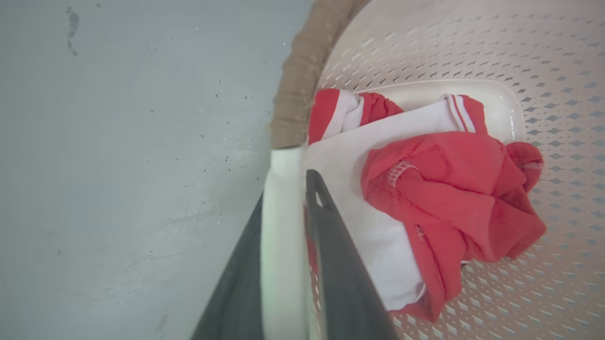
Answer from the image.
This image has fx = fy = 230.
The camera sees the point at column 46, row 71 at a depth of 8 in.
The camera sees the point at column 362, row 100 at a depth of 7 in.
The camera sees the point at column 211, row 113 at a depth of 9 in.
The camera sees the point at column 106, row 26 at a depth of 8 in.
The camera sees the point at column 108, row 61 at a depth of 8 in.
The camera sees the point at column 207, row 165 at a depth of 9 in.
